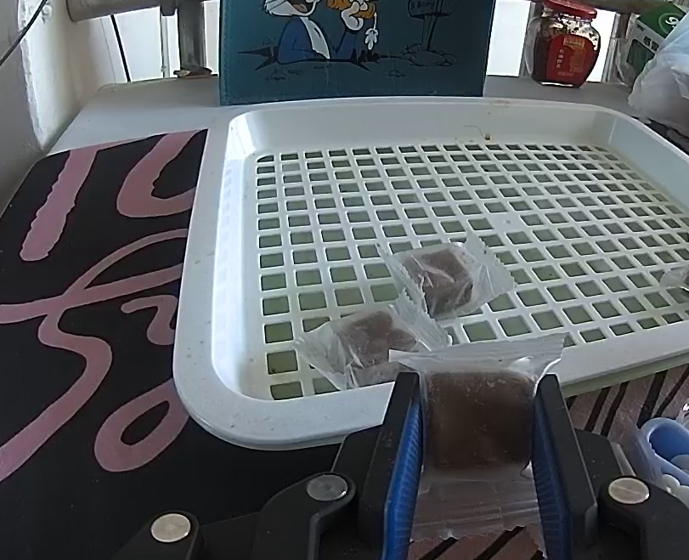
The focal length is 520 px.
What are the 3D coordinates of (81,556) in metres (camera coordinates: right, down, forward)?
(-0.091, 0.088, 0.138)

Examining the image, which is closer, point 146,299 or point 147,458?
point 147,458

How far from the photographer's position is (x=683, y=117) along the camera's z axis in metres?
0.406

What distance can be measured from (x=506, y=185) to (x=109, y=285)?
233mm

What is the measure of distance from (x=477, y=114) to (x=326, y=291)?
0.200 meters

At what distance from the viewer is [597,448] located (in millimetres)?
83

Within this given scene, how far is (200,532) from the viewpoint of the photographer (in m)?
0.075

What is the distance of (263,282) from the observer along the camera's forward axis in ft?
0.749

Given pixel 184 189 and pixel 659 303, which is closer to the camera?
pixel 659 303

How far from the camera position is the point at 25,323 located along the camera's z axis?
0.218 meters

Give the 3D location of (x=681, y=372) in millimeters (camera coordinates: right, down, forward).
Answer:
(146, 44, 193)

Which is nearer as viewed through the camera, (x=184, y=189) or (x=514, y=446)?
(x=514, y=446)

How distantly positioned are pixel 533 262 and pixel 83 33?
52.7 cm

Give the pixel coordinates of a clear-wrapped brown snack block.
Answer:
[475,424]

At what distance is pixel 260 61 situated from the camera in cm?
43.3

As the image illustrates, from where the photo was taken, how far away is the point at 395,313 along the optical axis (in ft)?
0.612

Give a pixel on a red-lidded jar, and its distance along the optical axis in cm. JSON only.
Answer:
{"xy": [562, 49], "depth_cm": 50.0}

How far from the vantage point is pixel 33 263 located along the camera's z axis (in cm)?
25.4

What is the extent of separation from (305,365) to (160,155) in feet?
0.732
